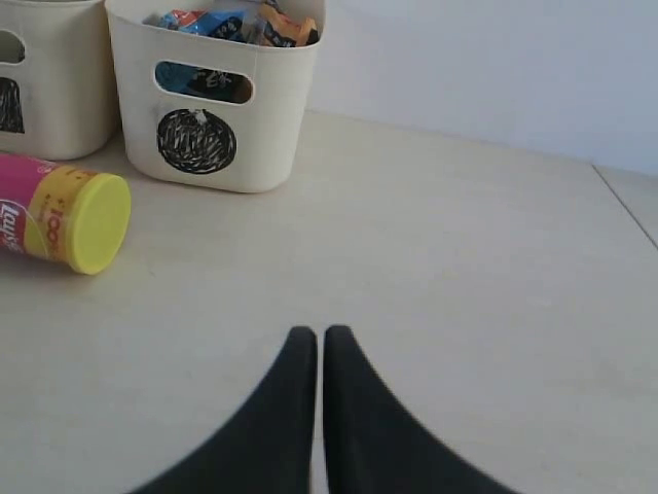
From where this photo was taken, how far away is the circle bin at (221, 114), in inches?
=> About 16.7 in.
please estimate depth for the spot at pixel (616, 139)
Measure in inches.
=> About 26.2 in.
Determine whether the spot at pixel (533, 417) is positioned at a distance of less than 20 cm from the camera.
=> No.
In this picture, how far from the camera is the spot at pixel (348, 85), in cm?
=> About 64.6 cm.
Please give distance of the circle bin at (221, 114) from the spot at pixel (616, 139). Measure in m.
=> About 0.524 m.
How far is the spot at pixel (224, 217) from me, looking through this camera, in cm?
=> About 45.2 cm.
